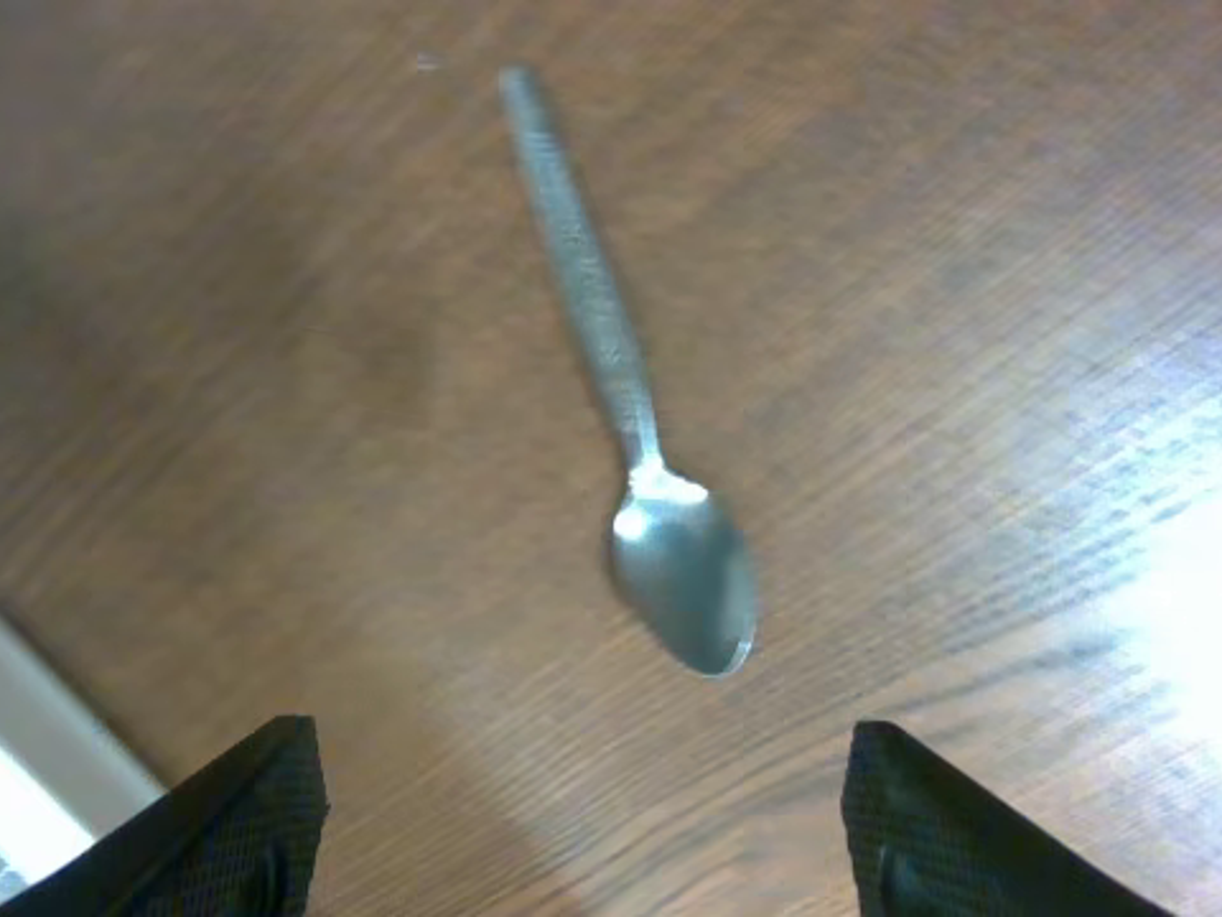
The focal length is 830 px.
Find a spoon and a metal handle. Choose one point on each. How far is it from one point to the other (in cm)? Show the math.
Spoon: at (686, 576), depth ≈ 19.3 cm
Metal handle: at (594, 306), depth ≈ 18.0 cm
Offset across the image ≈ 6.4 cm
Depth offset = 19.3 − 18.0 = 1.3 cm
Straight-line distance = √(offset across the image² + depth offset²) = √(6.4² + 1.3²) = 6.5 cm
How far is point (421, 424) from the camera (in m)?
0.19
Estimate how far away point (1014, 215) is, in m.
0.17
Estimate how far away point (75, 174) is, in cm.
18.8
